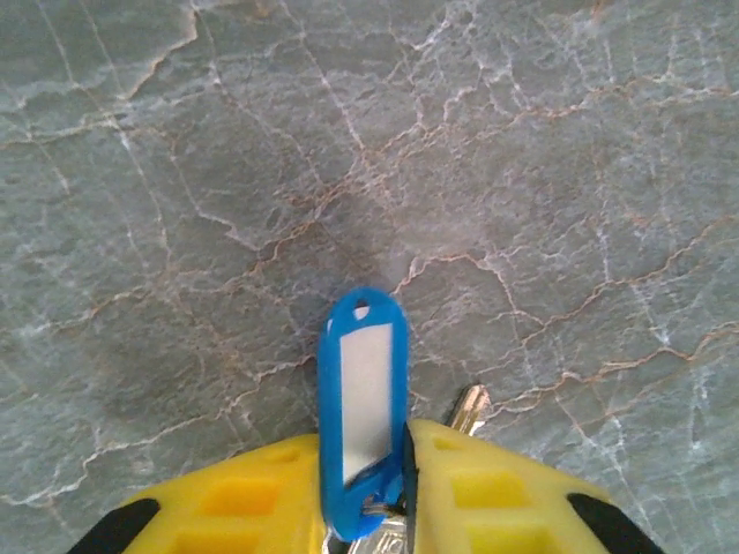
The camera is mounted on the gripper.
Measure the straight-line distance from the key at (468,406) to the blue tag at (364,369). Give it in centimeters.
2.8 centimetres
Depth of the key at (468,406) from the viewer? Give it in centimeters.
9.7 centimetres
Tell me how far it is between the spot at pixel (525,365) and the spot at pixel (87,113). Give it in centimeters.
9.7 centimetres
What's the camera's distance to the blue tag at (364,369)? Give it in centimeters.
8.3 centimetres
depth from camera for the spot at pixel (418,242)
Give it in centimeters.
9.0 centimetres
